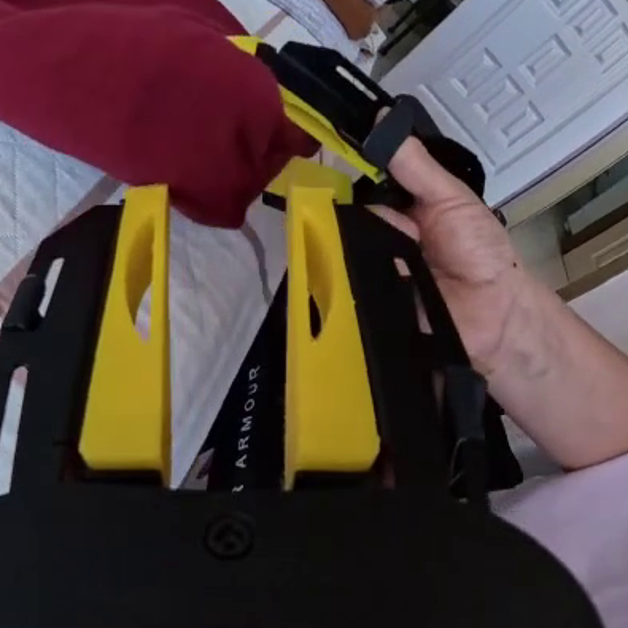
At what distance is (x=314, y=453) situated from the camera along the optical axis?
72 millimetres

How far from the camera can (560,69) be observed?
1.84 meters

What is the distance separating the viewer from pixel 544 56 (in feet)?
6.00

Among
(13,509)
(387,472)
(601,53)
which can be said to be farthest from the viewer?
(601,53)

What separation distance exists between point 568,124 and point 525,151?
0.915 feet

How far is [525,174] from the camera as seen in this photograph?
2.29 m

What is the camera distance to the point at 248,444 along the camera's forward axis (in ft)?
1.37

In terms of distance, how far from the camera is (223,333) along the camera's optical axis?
333 millimetres

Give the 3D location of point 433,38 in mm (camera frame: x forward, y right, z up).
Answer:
(1946, 666, 1321)

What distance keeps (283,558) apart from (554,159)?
8.587ft

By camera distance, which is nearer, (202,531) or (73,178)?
(202,531)

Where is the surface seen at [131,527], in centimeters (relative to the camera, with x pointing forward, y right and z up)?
(5.3, -2.2, -2.9)

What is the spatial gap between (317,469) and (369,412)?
1.3 cm

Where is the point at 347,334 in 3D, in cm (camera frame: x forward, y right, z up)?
(8.7, 0.6, -0.4)

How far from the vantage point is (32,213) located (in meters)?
0.22

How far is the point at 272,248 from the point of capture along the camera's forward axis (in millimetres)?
398

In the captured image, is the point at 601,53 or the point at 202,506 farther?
the point at 601,53

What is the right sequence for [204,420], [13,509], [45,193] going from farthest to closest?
[204,420]
[45,193]
[13,509]

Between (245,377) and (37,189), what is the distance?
284 mm

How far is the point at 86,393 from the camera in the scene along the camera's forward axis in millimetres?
71

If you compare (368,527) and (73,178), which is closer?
(368,527)

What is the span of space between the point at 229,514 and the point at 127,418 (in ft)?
0.08

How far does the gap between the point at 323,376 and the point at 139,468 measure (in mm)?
35
